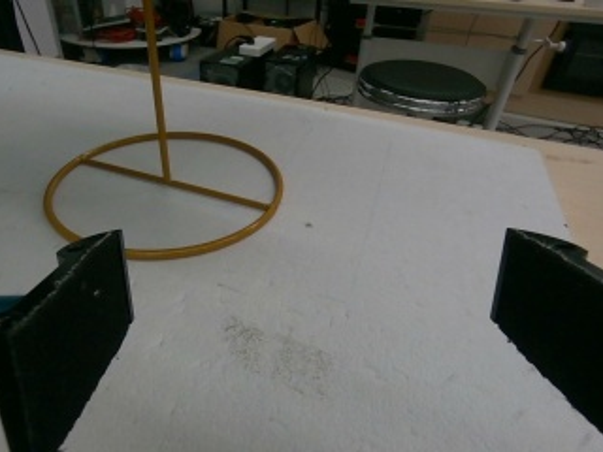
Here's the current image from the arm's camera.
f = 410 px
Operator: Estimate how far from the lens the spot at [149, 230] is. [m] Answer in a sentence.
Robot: The range from the camera to the spot at [149, 230] is 0.238 m.
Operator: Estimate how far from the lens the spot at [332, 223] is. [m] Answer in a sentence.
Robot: The range from the camera to the spot at [332, 223] is 0.262 m.
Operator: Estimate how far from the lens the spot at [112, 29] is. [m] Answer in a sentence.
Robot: The range from the camera to the spot at [112, 29] is 2.217 m.
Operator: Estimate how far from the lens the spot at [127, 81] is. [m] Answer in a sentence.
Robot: The range from the camera to the spot at [127, 81] is 0.446 m.
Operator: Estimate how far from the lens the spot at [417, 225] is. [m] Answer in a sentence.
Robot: The range from the camera to the spot at [417, 225] is 0.269 m.
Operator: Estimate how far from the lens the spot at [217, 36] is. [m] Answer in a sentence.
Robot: The range from the camera to the spot at [217, 36] is 2.574 m.
